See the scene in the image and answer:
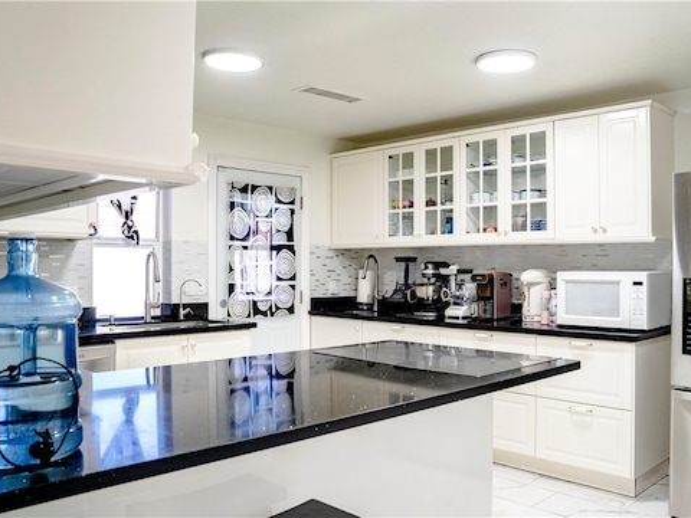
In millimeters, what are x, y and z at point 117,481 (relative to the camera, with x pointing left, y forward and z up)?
(368, 1033, -360)

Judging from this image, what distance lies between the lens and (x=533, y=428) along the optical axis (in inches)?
145

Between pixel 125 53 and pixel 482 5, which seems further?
pixel 482 5

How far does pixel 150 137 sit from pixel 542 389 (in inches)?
125

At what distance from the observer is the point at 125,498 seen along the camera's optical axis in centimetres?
130

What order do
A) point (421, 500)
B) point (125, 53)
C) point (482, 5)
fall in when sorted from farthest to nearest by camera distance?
point (482, 5) > point (421, 500) > point (125, 53)

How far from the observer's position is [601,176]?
3.64 m

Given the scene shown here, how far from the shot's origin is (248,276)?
4805 mm

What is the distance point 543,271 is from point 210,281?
235 centimetres

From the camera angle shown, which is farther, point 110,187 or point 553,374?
point 553,374

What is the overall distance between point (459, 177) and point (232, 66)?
181 cm

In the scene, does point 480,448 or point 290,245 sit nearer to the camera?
point 480,448

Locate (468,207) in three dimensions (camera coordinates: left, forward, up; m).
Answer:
(-0.87, 4.36, 0.36)

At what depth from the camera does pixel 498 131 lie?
415cm

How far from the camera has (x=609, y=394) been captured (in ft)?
11.1

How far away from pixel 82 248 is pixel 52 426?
316 cm

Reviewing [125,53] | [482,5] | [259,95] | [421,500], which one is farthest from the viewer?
[259,95]

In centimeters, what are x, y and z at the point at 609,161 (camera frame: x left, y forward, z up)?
(-156, 361, 58)

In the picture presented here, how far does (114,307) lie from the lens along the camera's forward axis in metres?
4.22

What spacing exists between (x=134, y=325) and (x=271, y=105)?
5.56 feet

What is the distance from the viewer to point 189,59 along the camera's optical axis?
42.1 inches

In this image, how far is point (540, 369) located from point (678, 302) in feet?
4.45

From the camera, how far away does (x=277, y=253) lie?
16.3 ft
